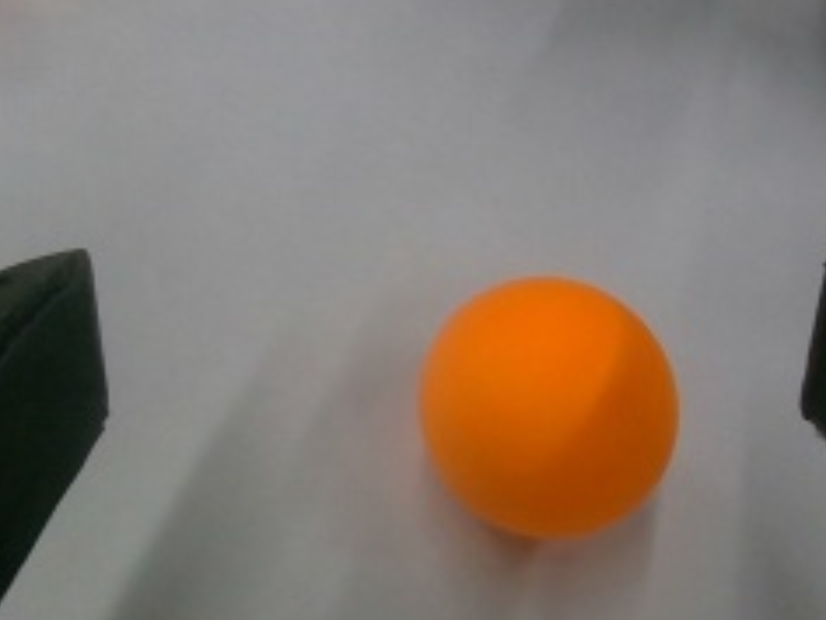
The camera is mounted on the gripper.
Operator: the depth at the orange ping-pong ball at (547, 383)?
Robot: About 10.8 centimeters.
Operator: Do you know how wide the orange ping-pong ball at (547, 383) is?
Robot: About 3.8 centimeters.
